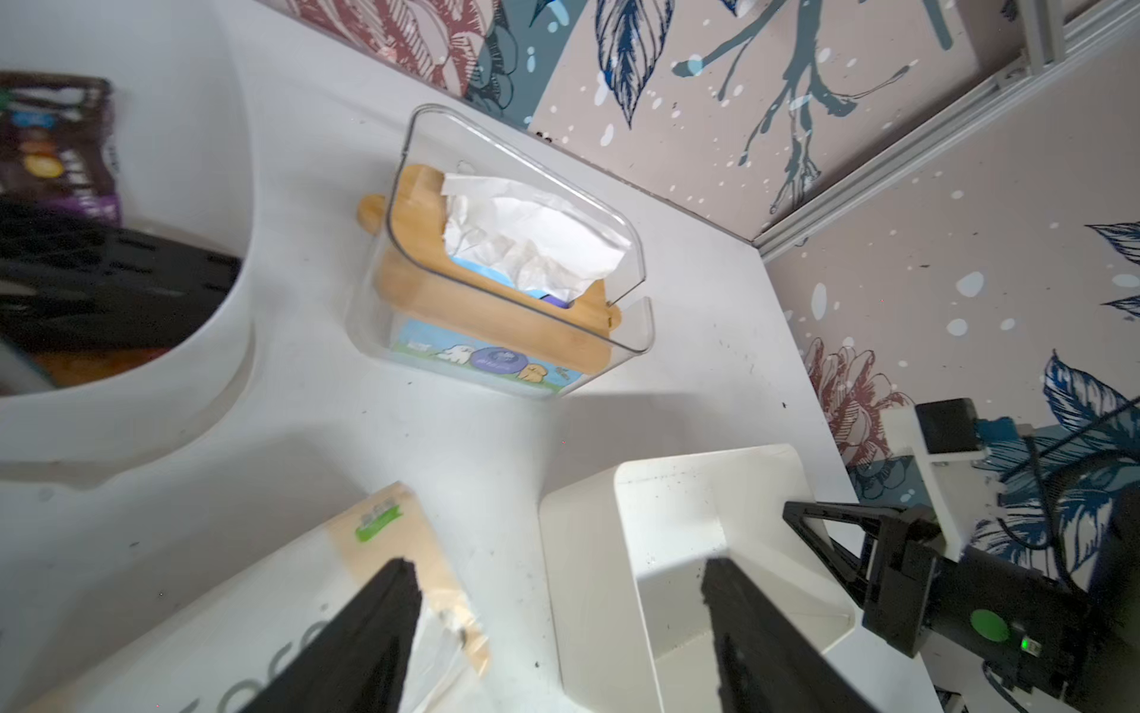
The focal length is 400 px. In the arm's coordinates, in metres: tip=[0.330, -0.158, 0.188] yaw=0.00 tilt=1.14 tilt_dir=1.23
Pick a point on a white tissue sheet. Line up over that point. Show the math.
White tissue sheet: at (516, 229)
Spot straight below the gripper: (372, 598)
Error right in the picture: about 0.015 m
Error up in the picture: about 0.183 m
Picture right, in the arm's axes = (cos(yaw), sin(yaw)) = (cos(0.00), sin(0.00)) = (1.000, 0.000)
Picture up, in the arm's axes = (-sin(yaw), cos(yaw)) = (0.000, 1.000)
Move = error right * picture right + error up * picture up = 0.015 * (1.000, 0.000) + 0.183 * (0.000, 1.000) = (0.015, 0.183) m
Goal = tip + move = (0.330, -0.158) + (0.015, 0.183) = (0.345, 0.025) m
Length of the move = sqrt(0.015^2 + 0.183^2) = 0.184 m
Lined up before moving (within 0.02 m)? 0.184 >= 0.02, so no
